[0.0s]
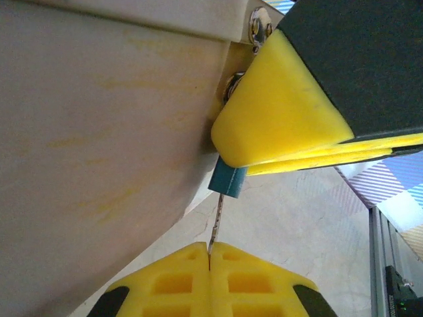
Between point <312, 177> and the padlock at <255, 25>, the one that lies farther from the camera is point <312, 177>.
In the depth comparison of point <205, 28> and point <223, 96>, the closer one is point <205, 28>.
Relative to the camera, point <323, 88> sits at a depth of 6.8 cm.
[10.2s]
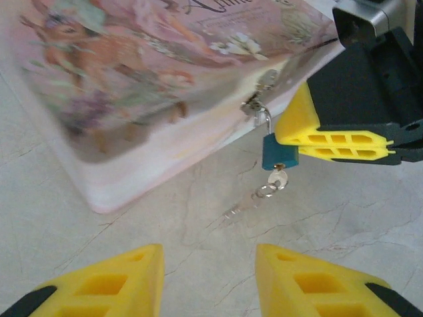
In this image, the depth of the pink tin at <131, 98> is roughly 12.1 cm.
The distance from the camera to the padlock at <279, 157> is 17.4 cm.
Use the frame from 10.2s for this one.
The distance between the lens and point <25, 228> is 15.3 cm.
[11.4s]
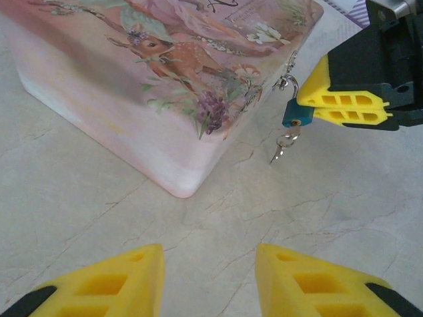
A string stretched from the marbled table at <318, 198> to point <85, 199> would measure 19.2 cm.
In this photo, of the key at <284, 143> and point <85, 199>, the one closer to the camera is point <85, 199>.
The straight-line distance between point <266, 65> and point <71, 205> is 16.0 cm.
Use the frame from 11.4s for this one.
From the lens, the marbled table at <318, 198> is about 23.6 cm away.
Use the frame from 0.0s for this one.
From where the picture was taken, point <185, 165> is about 9.0 cm away.
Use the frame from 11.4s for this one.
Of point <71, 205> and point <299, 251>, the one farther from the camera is point <299, 251>.
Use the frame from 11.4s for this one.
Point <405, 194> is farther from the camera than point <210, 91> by 12.8 cm.
